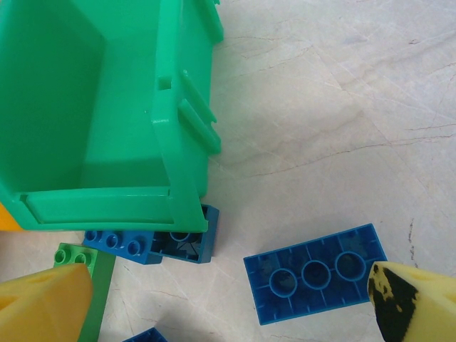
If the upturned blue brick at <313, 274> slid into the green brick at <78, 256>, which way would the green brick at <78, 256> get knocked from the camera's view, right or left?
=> Left.
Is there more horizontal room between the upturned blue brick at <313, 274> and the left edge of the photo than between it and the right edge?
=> Yes.
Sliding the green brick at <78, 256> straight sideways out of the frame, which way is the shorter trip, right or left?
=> Left.
